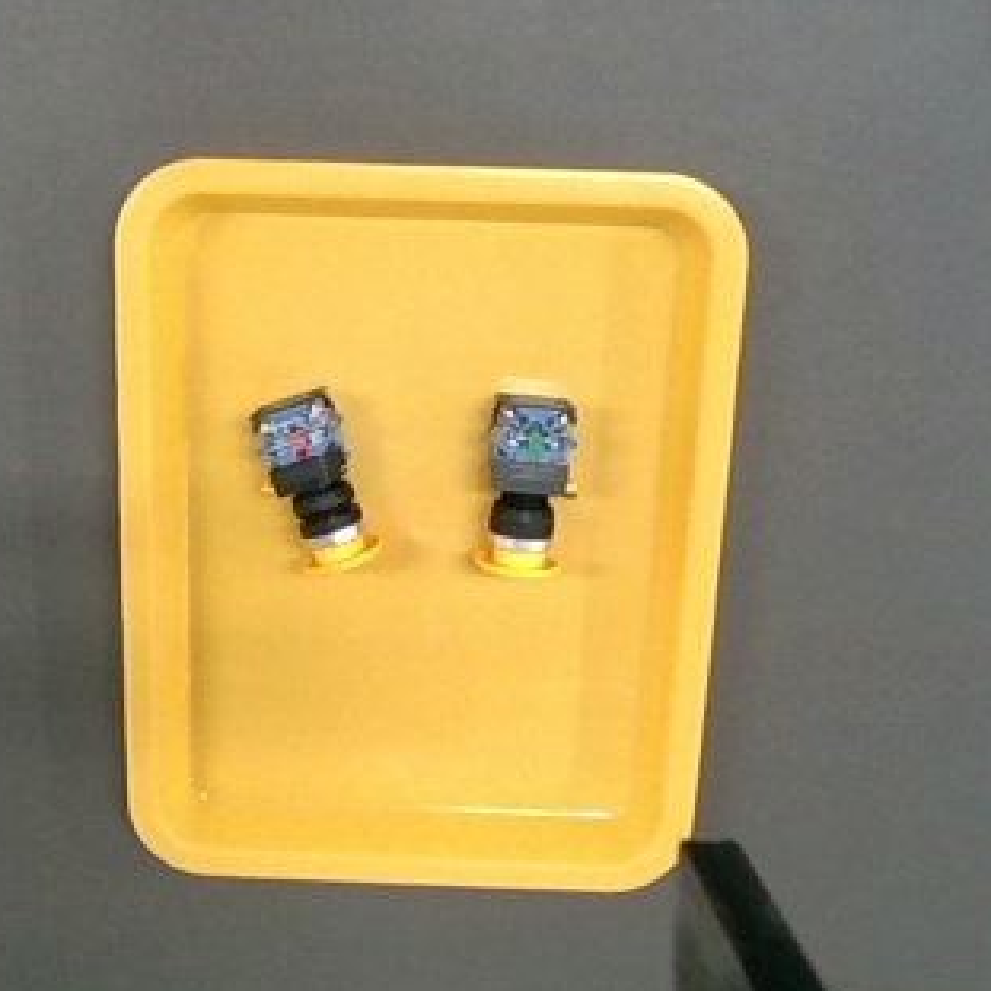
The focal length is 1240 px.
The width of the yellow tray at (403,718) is 26.2 centimeters.
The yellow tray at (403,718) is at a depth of 59.3 centimeters.
